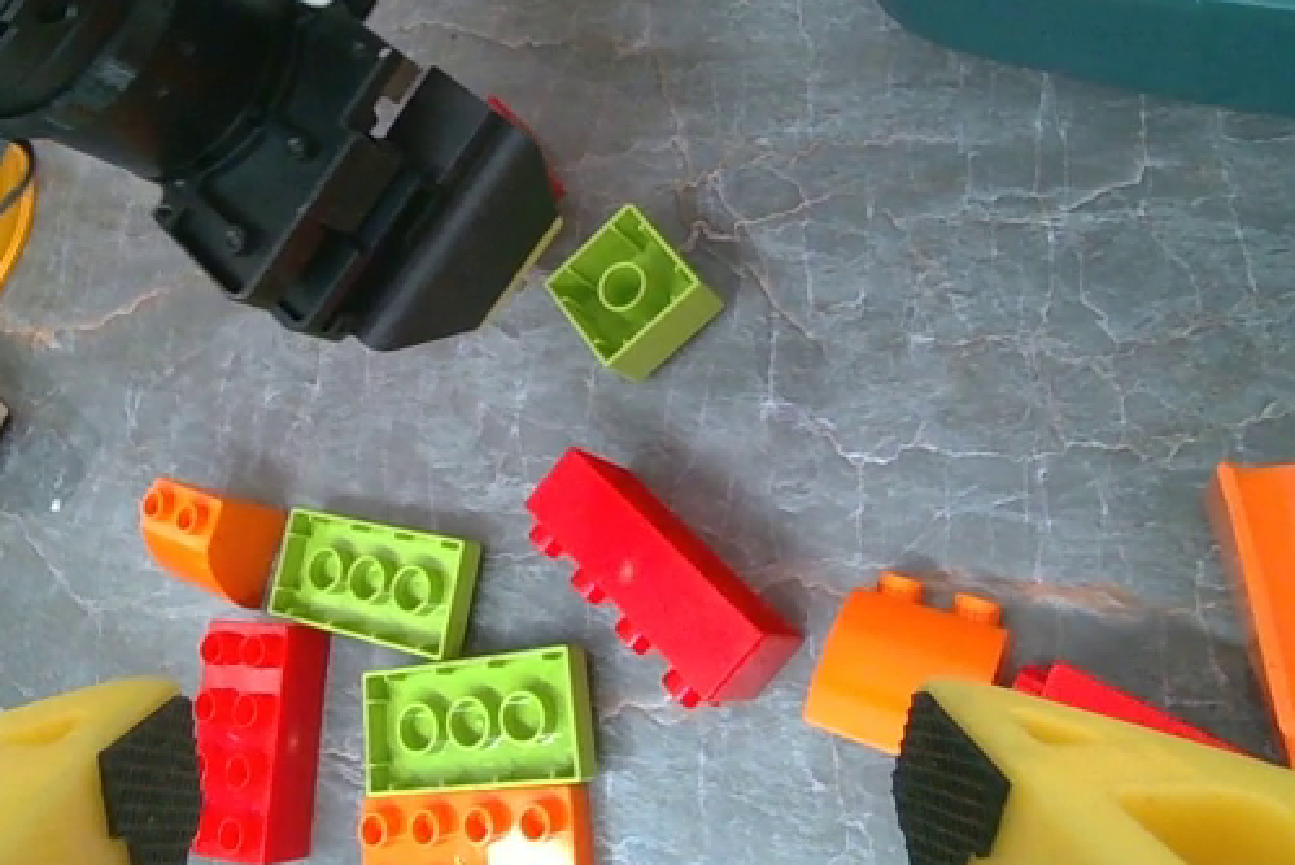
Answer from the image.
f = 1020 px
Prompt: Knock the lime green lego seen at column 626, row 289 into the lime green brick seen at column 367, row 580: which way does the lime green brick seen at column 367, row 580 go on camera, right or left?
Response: left

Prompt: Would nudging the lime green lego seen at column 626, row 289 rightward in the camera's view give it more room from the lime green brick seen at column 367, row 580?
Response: yes

